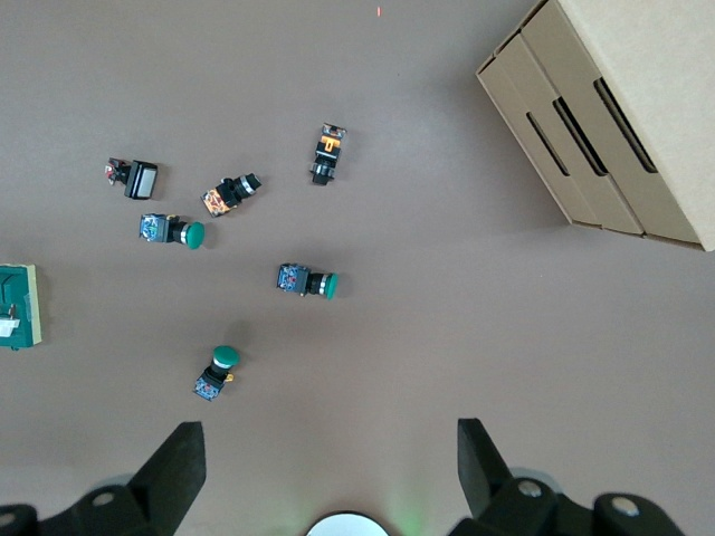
**Measure how much further back the spot at (337, 506) is relative to the spot at (606, 95).
a. 354 mm
b. 190 mm**
a

**How far is the spot at (145, 239) from where the picture was taken?
a. 1306 mm
b. 618 mm
c. 5835 mm
d. 2761 mm**
b

**Let me know whether the spot at (145, 409) is farther from the camera than 300 mm.
a. Yes
b. No**
a

